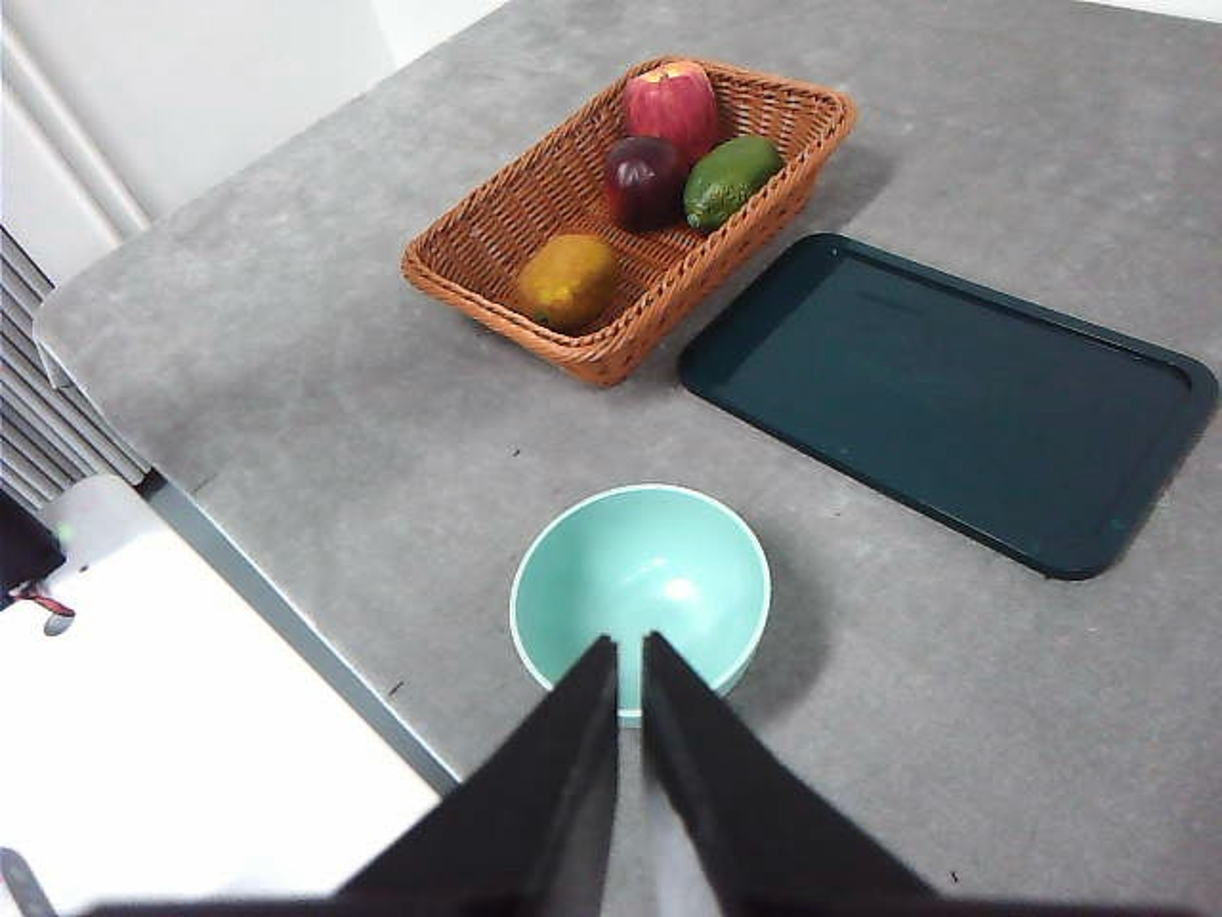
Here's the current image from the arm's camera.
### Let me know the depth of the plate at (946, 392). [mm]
492 mm from the camera.

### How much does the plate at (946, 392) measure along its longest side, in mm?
I make the plate at (946, 392) about 268 mm.

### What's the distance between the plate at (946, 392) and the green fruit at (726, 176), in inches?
Roughly 8 in in a straight line.

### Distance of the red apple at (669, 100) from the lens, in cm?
That's 61 cm.

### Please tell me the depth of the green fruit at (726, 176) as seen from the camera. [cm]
57 cm from the camera.

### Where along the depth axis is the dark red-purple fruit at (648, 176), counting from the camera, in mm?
The depth is 581 mm.

